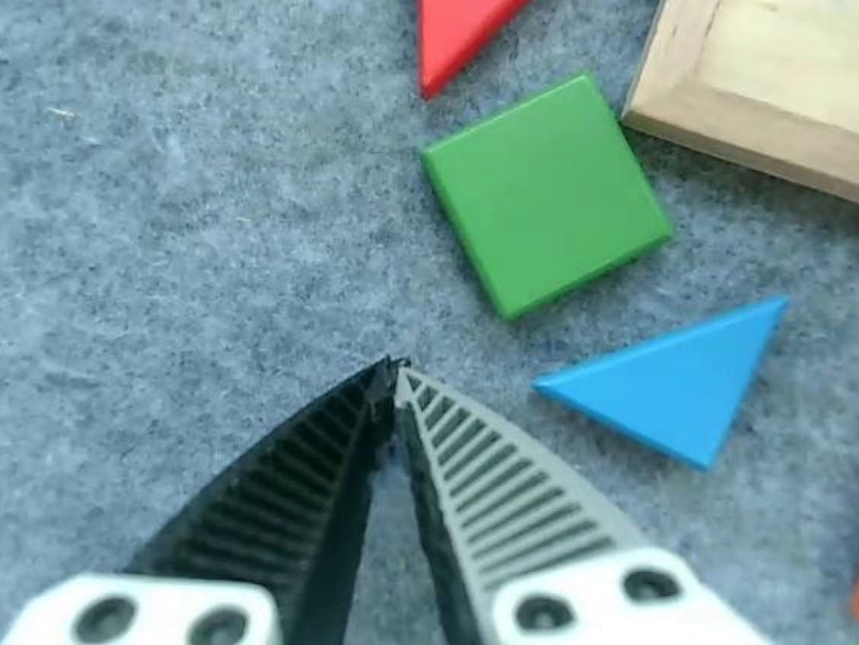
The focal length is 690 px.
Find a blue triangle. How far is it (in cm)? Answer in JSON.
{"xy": [674, 378], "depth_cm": 12.3}
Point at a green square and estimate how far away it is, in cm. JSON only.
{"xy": [546, 193], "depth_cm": 12.5}
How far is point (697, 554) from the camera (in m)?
0.130
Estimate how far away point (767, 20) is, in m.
0.128
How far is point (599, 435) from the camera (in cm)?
13.2
